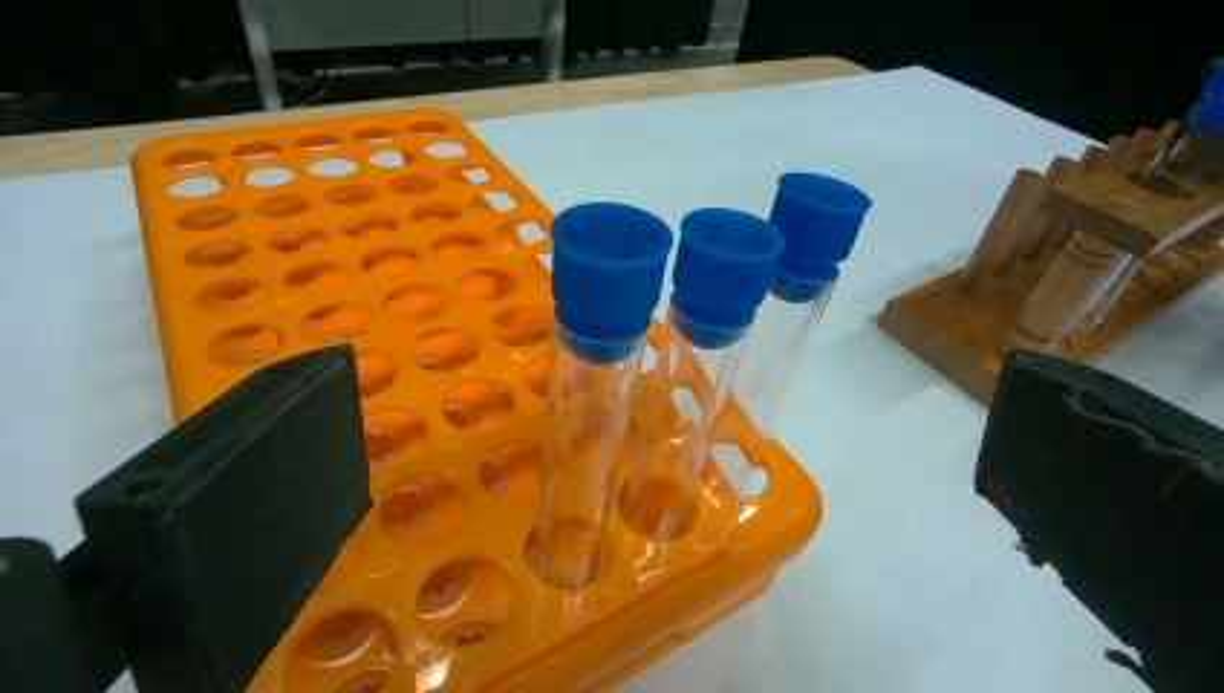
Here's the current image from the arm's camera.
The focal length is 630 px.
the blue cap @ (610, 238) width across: 1.4 cm
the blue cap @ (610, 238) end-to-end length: 2.2 cm
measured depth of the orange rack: 20.8 cm
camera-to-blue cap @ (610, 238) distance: 8.8 cm
